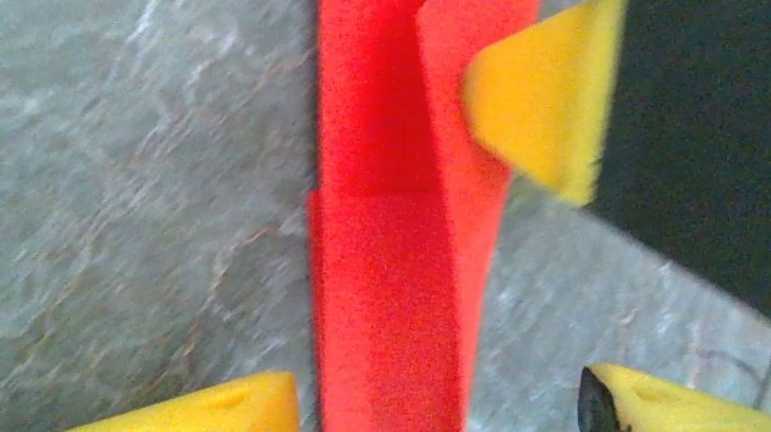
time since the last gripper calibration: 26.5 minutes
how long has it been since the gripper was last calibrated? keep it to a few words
26.5 minutes
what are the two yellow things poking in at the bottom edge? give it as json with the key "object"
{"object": "gripper fingers"}
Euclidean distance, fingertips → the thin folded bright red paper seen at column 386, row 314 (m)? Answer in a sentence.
Distance from the claw tips to the thin folded bright red paper seen at column 386, row 314 is estimated at 0.034 m.
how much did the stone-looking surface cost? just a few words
can't tell from the photo
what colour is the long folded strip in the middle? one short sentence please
the folded strip is red.
